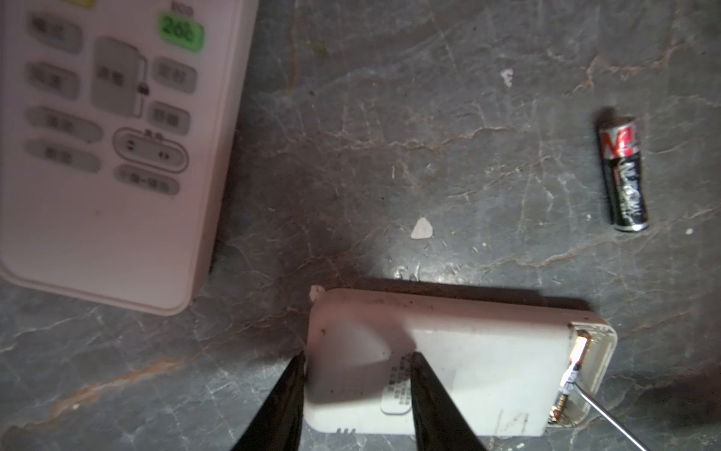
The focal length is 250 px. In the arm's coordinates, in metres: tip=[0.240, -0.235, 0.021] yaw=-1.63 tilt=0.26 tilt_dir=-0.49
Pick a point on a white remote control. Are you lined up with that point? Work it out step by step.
White remote control: at (121, 87)
Where the gripper would land: (355, 370)
Offset right in the picture ≈ -0.061 m
Offset up in the picture ≈ 0.088 m
Picture right, in the arm's axes = (cos(yaw), sin(yaw)) = (cos(-1.63), sin(-1.63)) = (-0.059, -0.998)
Picture up, in the arm's axes = (-sin(yaw), cos(yaw)) = (0.998, -0.059)
Move = offset right · picture right + offset up · picture up = -0.061 · (-0.059, -0.998) + 0.088 · (0.998, -0.059) = (0.091, 0.056) m
Target = tip + move = (0.240, -0.235) + (0.091, 0.056) = (0.331, -0.179) m
Length of the move = √(0.091² + 0.056²) = 0.107 m
Lined up (within 0.02 m)? 0.107 ≥ 0.02, so no
